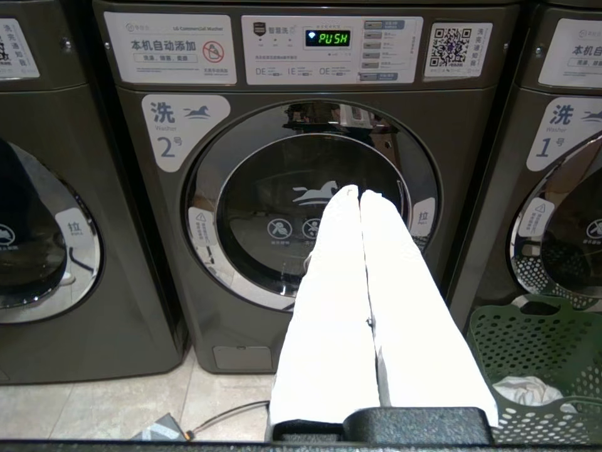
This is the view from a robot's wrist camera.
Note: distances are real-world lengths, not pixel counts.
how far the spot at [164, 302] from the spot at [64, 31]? 0.668 m.
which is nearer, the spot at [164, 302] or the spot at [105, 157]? The spot at [105, 157].
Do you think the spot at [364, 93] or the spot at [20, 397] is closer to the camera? The spot at [364, 93].
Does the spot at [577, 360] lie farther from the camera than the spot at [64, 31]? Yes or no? Yes.
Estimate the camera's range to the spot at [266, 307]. 1.026 m.
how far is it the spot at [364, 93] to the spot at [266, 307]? 0.570 m.
